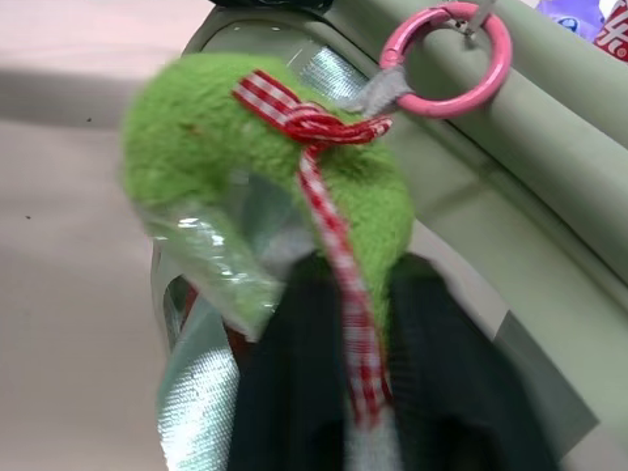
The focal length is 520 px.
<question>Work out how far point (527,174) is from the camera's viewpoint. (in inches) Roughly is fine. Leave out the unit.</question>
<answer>4</answer>
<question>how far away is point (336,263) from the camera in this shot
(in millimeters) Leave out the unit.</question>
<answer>79</answer>
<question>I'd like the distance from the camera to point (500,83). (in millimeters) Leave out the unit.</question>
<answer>94</answer>
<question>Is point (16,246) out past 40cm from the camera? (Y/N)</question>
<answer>N</answer>
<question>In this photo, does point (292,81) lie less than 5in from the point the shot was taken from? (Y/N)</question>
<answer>Y</answer>
